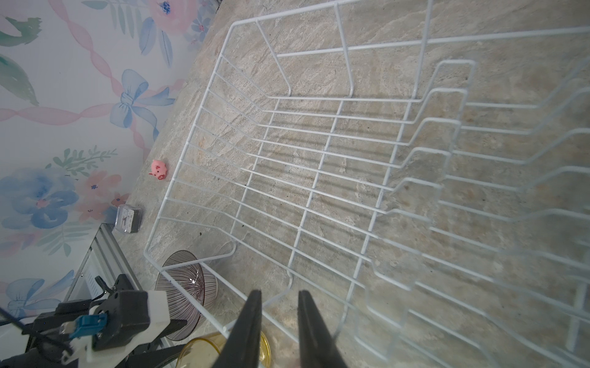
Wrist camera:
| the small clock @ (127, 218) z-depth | 49 centimetres. |
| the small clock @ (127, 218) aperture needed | 6 centimetres. |
